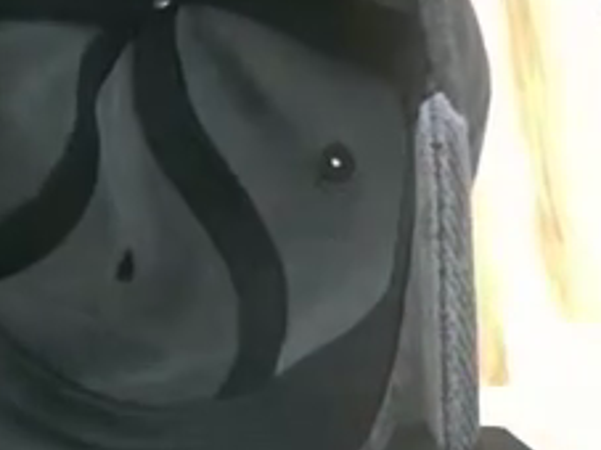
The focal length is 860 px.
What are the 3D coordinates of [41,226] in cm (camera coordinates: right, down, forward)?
(-5.4, 0.1, 18.6)

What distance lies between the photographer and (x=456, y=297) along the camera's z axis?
100 millimetres

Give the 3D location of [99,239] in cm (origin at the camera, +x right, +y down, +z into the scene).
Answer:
(-4.2, 0.4, 18.6)

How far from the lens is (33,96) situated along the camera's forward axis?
189 mm

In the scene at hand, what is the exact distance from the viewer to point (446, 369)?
9.8 centimetres

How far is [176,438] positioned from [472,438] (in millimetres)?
84

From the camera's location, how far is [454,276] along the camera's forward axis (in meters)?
0.10

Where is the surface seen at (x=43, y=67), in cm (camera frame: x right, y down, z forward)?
(-5.3, -3.2, 18.9)

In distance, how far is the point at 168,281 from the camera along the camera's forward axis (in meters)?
0.18

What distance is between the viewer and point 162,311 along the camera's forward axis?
17.9 cm

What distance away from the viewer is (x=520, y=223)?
34.3 centimetres

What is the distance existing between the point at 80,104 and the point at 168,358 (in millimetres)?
57

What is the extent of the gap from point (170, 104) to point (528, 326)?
0.18 meters

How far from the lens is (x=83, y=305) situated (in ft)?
0.60

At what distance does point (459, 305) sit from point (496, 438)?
16 millimetres

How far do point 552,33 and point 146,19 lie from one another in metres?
0.29

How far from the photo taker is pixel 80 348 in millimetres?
180
